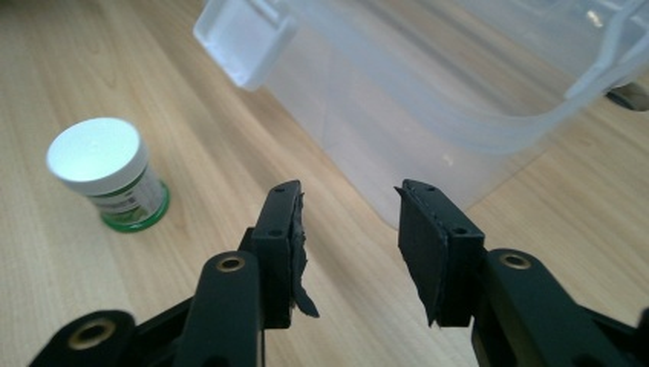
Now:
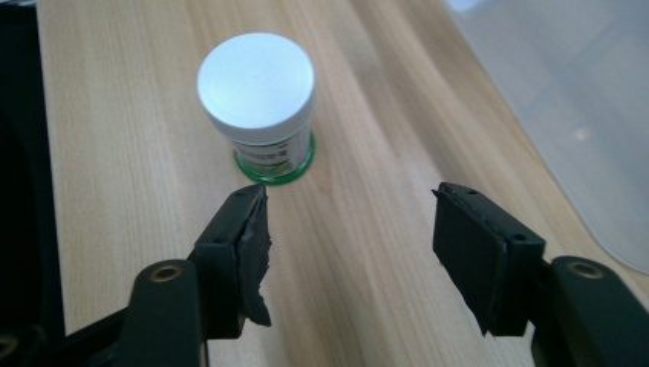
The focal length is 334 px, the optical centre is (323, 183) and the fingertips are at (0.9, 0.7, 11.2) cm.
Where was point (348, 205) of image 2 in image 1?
[199, 234]
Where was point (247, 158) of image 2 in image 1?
[105, 210]
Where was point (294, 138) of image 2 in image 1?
[137, 185]
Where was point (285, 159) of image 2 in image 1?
[137, 205]
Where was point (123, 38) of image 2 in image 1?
out of view
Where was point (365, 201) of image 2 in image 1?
[212, 228]
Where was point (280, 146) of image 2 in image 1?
[127, 193]
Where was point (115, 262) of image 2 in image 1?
out of view
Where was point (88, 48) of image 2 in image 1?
out of view
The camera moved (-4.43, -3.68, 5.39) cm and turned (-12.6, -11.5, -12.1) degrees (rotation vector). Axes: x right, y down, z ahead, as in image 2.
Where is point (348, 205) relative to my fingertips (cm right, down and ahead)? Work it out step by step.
In image 1: (199, 234)
Lens distortion: small
With the camera's turn undone = (199, 234) rotated by (12.6, 11.5, 12.1) degrees = (271, 141)
Disparity in x = 271 - 348 = -77 px
Pixels from centre = 271 - 323 = -52 px
Depth = (focal length · move right - pixels from centre · move ahead) / disparity = (334 · (-4.43) - (-52) · 5.39) / (-77) = (-1479.62 - (-280.28)) / (-77) = -1199.34 / (-77) = 15.6 cm
Right of the camera = (x - centre x) · depth / focal length = (348 - 323) · 15.6 / 334 = 1.2 cm
Down from the camera = (y - centre y) · depth / focal length = (205 - 183) · 15.6 / 334 = 1.0 cm
From the fingertips = (right, down, depth) - fingertips = (1.2, 1.0, 15.6) - (0.9, 0.7, 11.2) = (0.3, 0.3, 4.4) cm
Is that point where the fingertips would close? no
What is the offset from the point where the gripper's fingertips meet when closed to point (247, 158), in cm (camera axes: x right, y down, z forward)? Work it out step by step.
In image 1: (105, 210)
Lens distortion: small
With the camera's turn undone = (105, 210) rotated by (12.6, 11.5, 12.1) degrees = (194, 101)
Disparity in y = 101 - 158 = -57 px
Pixels from centre = 101 - 183 = -82 px
Depth = (focal length · move down - pixels from centre · move ahead) / disparity = (334 · (-3.68) - (-82) · 5.39) / (-57) = (-1229.12 - (-441.98)) / (-57) = -787.14 / (-57) = 13.8 cm
Right of the camera = (x - centre x) · depth / focal length = (247 - 323) · 13.8 / 334 = -3.1 cm
Down from the camera = (y - centre y) · depth / focal length = (158 - 183) · 13.8 / 334 = -1.0 cm
From the fingertips = (right, down, depth) - fingertips = (-3.1, -1.0, 13.8) - (0.9, 0.7, 11.2) = (-4.0, -1.7, 2.6) cm
Is that point where the fingertips would close? no
